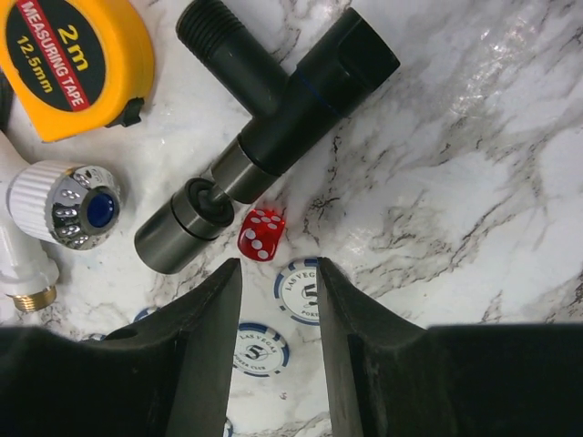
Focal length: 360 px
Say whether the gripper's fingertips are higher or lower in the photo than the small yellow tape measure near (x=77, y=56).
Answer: Lower.
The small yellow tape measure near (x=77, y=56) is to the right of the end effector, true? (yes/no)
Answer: No.
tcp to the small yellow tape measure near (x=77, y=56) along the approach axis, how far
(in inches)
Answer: 1.9
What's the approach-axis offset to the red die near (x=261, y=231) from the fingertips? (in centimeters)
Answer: 1.5
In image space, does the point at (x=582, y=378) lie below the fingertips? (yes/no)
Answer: Yes.
